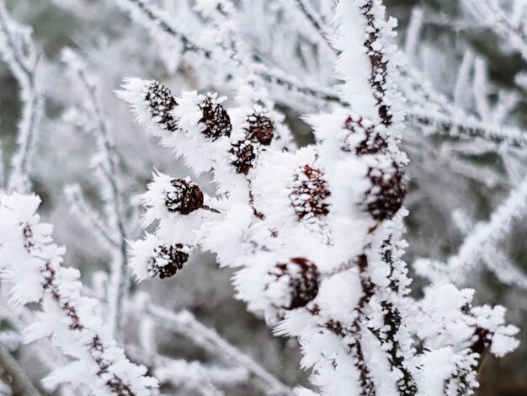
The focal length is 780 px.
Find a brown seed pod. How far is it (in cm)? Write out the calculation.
Location: (385, 192)
Endpoints: (379, 221), (393, 162)
Size in the image = sqrt((393 - 379)**2 + (221 - 162)**2) = 61 px
Actual size ~ 1.5 cm
Depth = focal length * actual size / size in the image = 780 * 1.5 / 61 = 19.2 cm
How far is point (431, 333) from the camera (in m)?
0.25
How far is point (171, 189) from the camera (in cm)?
23.3
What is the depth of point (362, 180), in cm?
19.0
